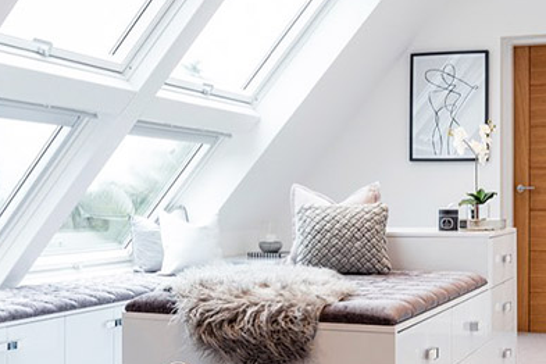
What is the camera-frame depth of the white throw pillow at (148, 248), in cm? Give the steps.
Edges: (146, 217), (146, 272)
Real size across the view ≈ 30.5 cm
Size in pixels = 272 - 217 = 55 px
Focal length ≈ 960 px
Depth = focal length * real size / size in pixels = 960 * 30.5 / 55 = 532.4 cm
